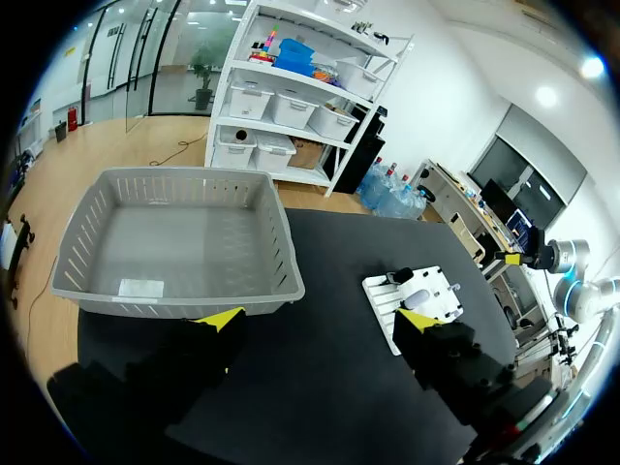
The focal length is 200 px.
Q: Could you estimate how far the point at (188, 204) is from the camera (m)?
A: Looks like 0.321 m.
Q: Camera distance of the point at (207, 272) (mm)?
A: It's roughly 270 mm from the lens.
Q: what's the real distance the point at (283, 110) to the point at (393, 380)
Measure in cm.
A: It comes to 153.8 cm.
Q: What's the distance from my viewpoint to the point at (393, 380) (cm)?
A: I'd estimate 25.2 cm.
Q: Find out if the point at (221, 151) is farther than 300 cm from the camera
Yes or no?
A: No
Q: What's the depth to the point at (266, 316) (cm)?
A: Maybe 26.0 cm.
